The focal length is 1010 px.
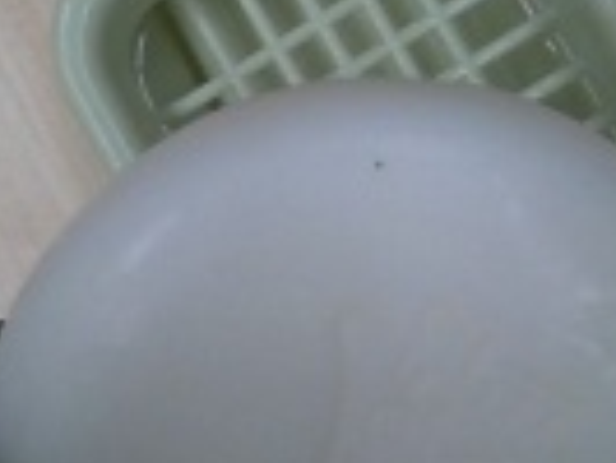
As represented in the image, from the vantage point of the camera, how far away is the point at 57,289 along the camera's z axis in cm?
7.4

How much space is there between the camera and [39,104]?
7.60 inches

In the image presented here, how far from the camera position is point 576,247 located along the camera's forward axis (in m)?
0.07

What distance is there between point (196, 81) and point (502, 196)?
0.374 ft

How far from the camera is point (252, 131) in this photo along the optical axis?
7.4cm

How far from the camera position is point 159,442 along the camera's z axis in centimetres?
6.9

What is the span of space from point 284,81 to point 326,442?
0.375ft

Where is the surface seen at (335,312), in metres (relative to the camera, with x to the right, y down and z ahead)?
(0.002, 0.006, 0.068)

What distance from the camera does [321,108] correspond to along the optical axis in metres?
0.07

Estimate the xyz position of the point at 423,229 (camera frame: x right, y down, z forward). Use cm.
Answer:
(0.8, 0.0, 6.9)

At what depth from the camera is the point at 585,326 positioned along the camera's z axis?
0.226ft

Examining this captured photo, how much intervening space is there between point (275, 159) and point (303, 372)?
0.01 m

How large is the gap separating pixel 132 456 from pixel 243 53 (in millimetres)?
118

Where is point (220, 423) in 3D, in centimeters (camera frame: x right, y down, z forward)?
(-0.6, 1.3, 6.8)

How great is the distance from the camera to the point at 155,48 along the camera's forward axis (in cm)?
17.1

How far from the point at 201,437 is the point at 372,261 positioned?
0.02 metres

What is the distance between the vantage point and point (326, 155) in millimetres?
71
